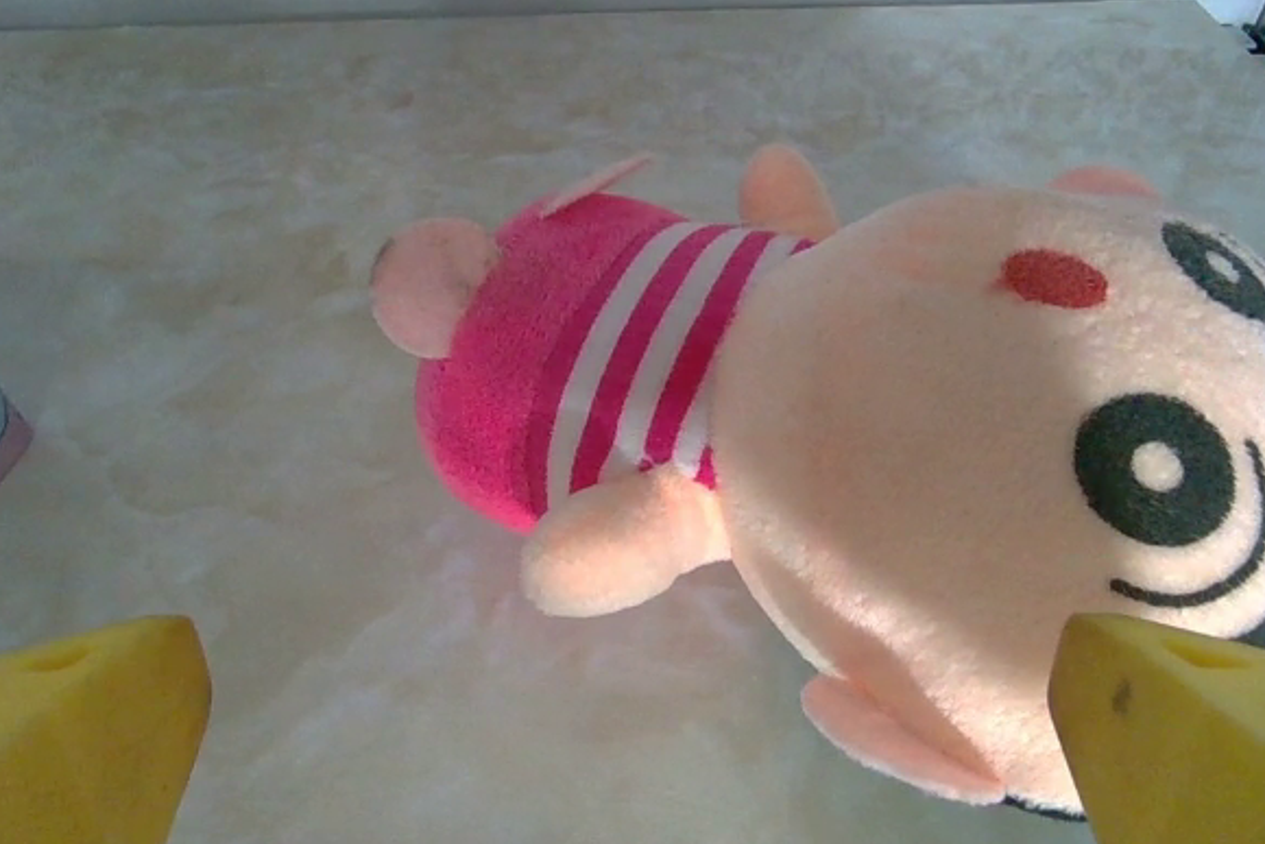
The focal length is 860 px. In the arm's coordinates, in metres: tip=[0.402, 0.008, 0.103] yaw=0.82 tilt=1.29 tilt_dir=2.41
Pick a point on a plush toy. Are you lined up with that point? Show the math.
Plush toy: at (866, 459)
Spot straight below the gripper: below the image
Error right in the image ≈ 0.036 m
Error up in the image ≈ 0.039 m
Image right, in the arm's axes = (cos(yaw), sin(yaw)) = (cos(0.82), sin(0.82)) = (0.682, 0.731)
Image up, in the arm's axes = (-sin(yaw), cos(yaw)) = (-0.731, 0.682)
Move = error right × image right + error up × image up = 0.036 × (0.682, 0.731) + 0.039 × (-0.731, 0.682) = (-0.004, 0.053) m
New position = tip + move = (0.402, 0.008) + (-0.004, 0.053) = (0.398, 0.061) m
Distance to move = √((-0.004)² + 0.053²) = 0.053 m
Lined up (within 0.02 m)? 0.053 ≥ 0.02, so no
